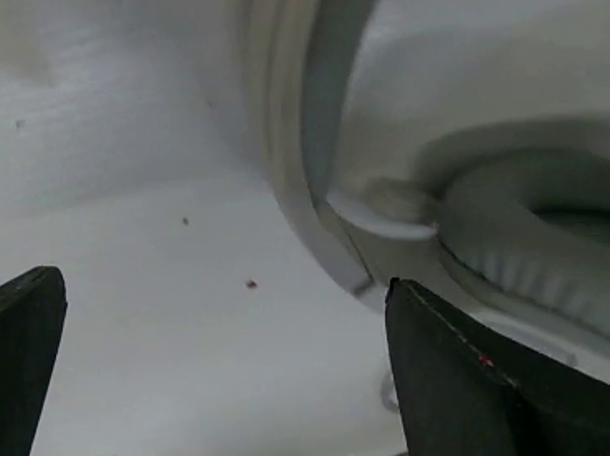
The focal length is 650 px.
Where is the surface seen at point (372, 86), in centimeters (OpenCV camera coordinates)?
(2.1, -4.5, 20.6)

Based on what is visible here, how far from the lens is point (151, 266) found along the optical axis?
22.4 cm

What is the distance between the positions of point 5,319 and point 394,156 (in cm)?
14.9

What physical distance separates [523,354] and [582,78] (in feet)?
0.54

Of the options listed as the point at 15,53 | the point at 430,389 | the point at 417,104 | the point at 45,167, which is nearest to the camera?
the point at 430,389

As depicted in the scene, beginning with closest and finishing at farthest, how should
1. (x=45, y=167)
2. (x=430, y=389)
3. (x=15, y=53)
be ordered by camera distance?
(x=430, y=389) < (x=15, y=53) < (x=45, y=167)

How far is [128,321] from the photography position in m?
0.24

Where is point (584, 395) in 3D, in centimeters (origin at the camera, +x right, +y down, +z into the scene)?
(3.4, 2.0, 8.3)

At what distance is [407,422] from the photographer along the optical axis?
0.13 metres

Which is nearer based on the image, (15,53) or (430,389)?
(430,389)

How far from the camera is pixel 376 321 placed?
0.945ft

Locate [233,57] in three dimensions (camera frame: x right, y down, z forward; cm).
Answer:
(-2.0, -4.9, 18.3)

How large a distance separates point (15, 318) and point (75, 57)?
8.1 cm

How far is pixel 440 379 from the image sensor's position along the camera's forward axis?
109mm

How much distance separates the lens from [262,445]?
326 millimetres

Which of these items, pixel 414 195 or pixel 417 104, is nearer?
pixel 417 104

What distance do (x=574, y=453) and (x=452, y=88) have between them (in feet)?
0.55

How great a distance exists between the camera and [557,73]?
0.23m

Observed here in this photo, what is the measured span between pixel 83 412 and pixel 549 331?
0.18m

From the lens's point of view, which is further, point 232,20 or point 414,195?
point 414,195

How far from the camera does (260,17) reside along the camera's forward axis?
0.18 meters

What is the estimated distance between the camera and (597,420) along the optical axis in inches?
2.73

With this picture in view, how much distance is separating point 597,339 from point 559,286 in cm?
1.8
